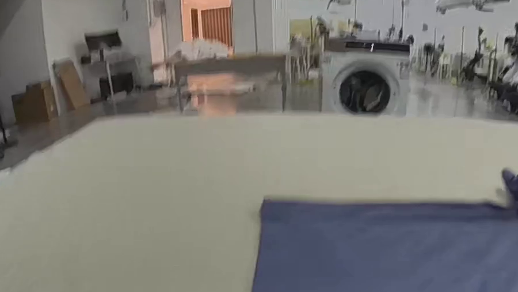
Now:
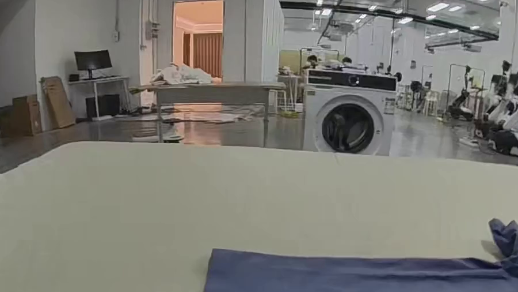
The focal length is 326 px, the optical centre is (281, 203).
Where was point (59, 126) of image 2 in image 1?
[74, 107]
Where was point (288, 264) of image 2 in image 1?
[329, 208]
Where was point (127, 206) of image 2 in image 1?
[174, 171]
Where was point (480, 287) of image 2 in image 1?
[494, 225]
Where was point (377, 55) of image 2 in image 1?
[388, 18]
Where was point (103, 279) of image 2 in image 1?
[168, 231]
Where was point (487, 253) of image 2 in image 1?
[500, 198]
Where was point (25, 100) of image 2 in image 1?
[39, 86]
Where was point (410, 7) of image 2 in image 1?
out of view
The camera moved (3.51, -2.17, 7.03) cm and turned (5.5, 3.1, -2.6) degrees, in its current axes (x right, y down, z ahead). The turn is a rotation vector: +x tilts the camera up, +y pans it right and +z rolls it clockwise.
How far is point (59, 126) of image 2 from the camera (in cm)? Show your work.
Match in image 1: (74, 107)
Lens distortion: too large to triangulate
Estimated depth: about 441.1 cm
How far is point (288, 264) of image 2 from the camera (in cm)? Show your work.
Match in image 1: (329, 208)
Lens distortion: small
Corrected for the turn = (329, 208) rotated by (-5.5, -3.1, 2.6) degrees = (310, 241)
Parallax in y = 241 - 264 = -23 px
Pixels from centre = 241 - 203 = 38 px
Depth = (focal length * move down - pixels from centre * move ahead) / parallax = (326 * (-2.17) - 38 * 7.03) / (-23) = (-707.42 - 267.14) / (-23) = -974.56 / (-23) = 42.4 cm
